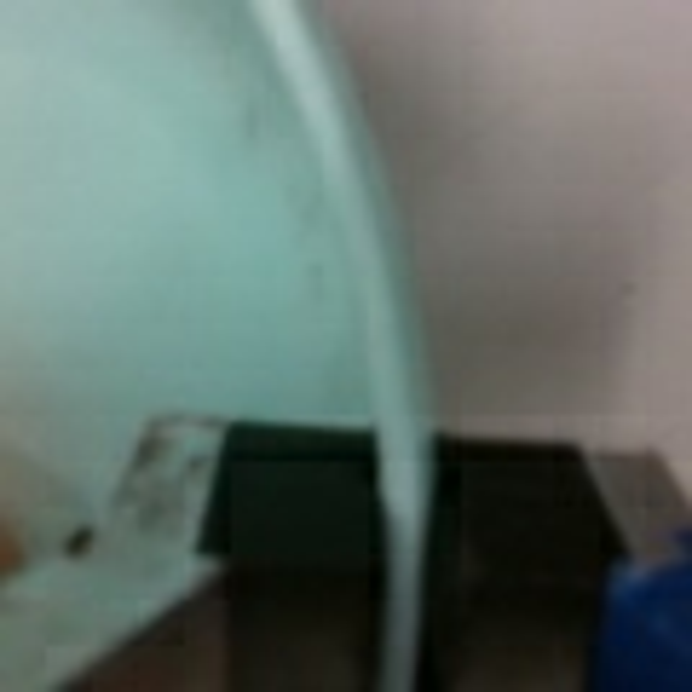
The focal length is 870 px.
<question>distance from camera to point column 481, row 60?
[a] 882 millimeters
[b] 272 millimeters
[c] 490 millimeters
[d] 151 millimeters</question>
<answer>d</answer>
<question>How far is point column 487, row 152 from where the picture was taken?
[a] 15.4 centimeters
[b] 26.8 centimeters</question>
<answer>a</answer>
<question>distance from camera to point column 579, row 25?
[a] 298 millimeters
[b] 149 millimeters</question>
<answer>b</answer>
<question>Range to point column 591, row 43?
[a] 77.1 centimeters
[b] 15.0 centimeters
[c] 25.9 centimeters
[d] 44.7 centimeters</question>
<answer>b</answer>
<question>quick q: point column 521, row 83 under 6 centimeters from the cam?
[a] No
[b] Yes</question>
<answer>a</answer>
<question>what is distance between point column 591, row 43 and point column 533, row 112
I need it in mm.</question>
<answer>14 millimeters</answer>
